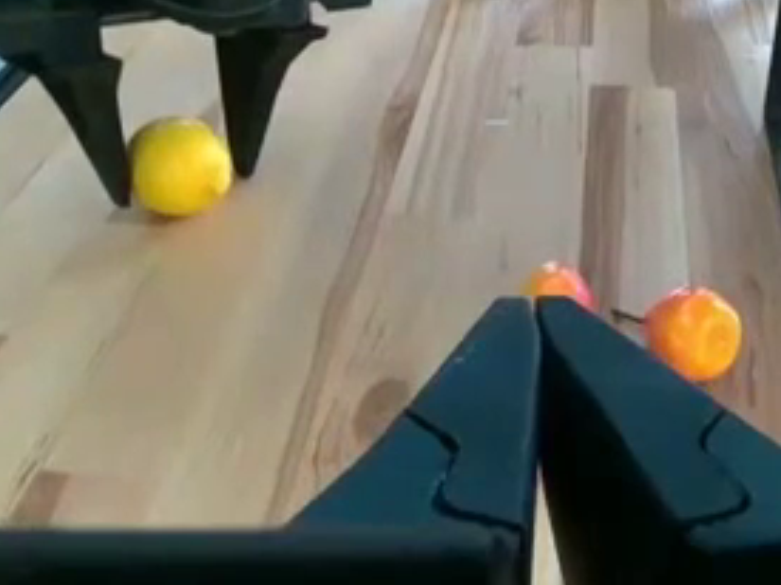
Grasp planning: width of the lemon? [cm] Just the number.
4.2

At what distance from the camera does the lemon appear? [cm] Just the number.
39.7

What depth does the camera see the wooden table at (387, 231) at? [cm] Just the number.
39.9

